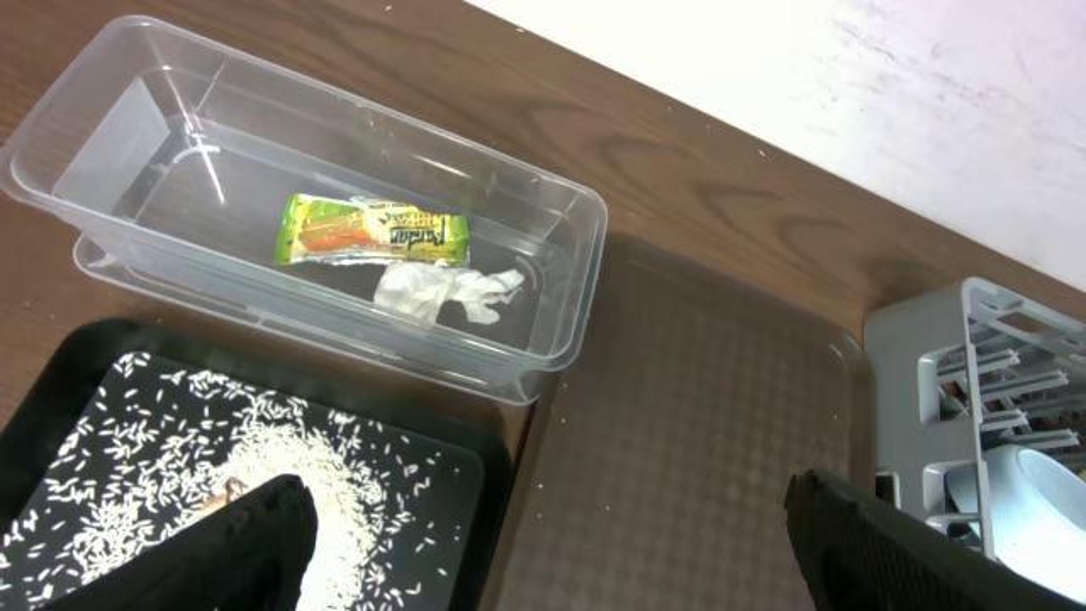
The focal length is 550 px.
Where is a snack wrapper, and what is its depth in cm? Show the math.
Position in the image: (363, 229)
Endpoints: (281, 229), (467, 230)
Span in the image = √((467 − 281)² + (230 − 229)²) = 186 px
Physical span ≈ 13.2 cm
Depth = focal length × physical span / span in the image = 550 × 13.2 / 186 = 39.0 cm
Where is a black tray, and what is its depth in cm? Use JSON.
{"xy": [104, 340], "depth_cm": 34.4}
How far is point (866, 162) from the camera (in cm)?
59.1
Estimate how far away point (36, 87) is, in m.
0.40
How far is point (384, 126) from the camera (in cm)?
36.6
